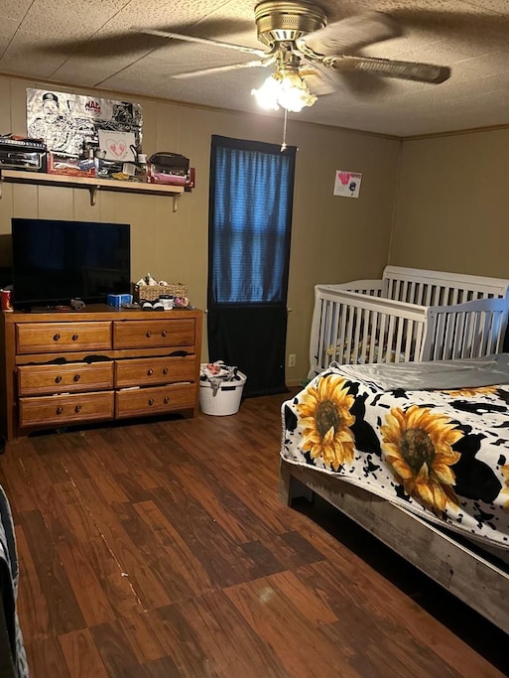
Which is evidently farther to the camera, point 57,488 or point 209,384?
point 209,384

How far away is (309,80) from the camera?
3.06 m

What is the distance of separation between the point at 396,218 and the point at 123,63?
2827 mm

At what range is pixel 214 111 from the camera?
4133 mm

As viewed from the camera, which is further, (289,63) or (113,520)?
(113,520)

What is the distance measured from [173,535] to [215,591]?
1.43 feet

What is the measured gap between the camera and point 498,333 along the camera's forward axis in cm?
394

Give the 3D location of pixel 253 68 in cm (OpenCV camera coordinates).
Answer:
(0, -141, 293)

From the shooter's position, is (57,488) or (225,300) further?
(225,300)

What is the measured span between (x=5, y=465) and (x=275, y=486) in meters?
1.51

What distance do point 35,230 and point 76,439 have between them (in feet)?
4.32

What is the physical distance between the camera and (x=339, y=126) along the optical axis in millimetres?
4511

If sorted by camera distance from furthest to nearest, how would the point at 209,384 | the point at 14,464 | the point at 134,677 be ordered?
the point at 209,384, the point at 14,464, the point at 134,677

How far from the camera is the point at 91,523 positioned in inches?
103

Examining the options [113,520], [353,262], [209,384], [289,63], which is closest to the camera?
[289,63]

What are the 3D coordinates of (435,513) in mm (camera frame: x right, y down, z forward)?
(669, 646, 2061)

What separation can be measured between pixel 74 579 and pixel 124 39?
2.36 metres

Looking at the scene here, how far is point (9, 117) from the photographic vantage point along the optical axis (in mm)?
3531

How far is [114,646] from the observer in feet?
6.20

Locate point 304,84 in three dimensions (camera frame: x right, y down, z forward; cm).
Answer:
(20, -102, 226)

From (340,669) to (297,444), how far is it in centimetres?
108

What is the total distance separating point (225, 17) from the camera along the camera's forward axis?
2255 mm

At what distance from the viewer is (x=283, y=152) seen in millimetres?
4404
